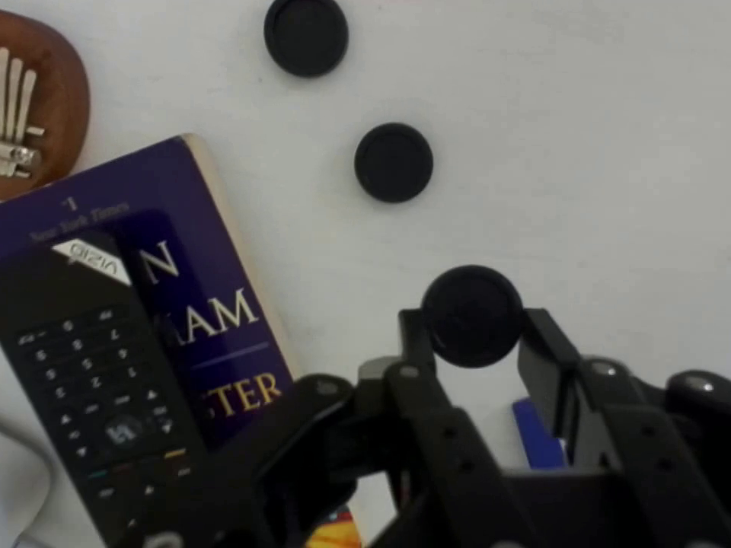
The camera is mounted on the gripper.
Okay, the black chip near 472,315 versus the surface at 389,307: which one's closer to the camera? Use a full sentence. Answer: When the black chip near 472,315 and the surface at 389,307 are compared by distance to the camera, the closer is the black chip near 472,315.
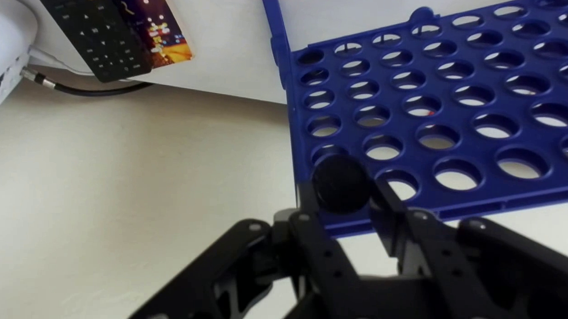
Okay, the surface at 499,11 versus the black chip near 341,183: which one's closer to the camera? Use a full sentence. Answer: When the surface at 499,11 and the black chip near 341,183 are compared by distance to the camera, the closer is the black chip near 341,183.
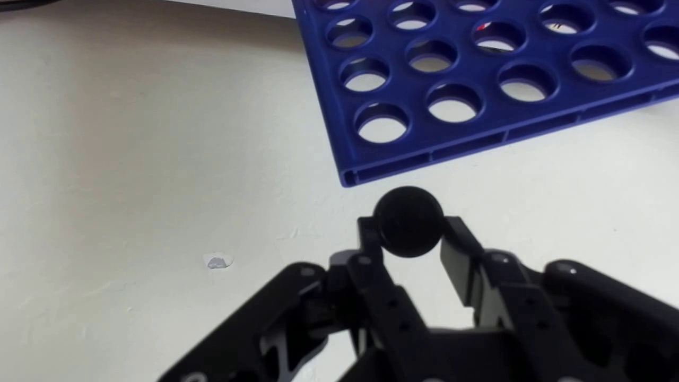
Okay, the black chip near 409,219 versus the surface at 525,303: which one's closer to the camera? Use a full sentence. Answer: When the black chip near 409,219 and the surface at 525,303 are compared by distance to the camera, the closer is the surface at 525,303.
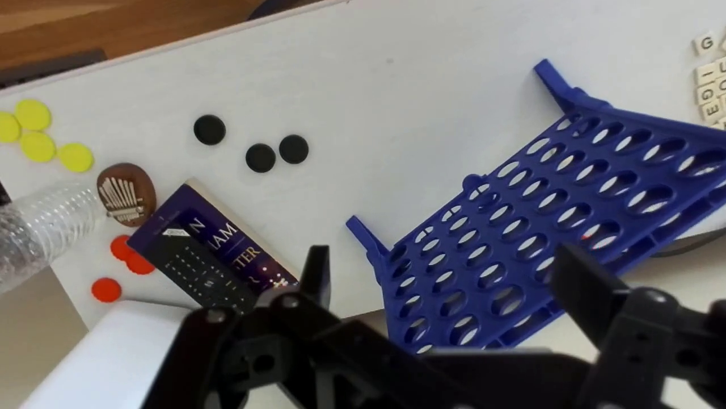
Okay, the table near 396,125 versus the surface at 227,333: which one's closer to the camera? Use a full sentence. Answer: When the table near 396,125 and the surface at 227,333 are compared by distance to the camera, the closer is the surface at 227,333.
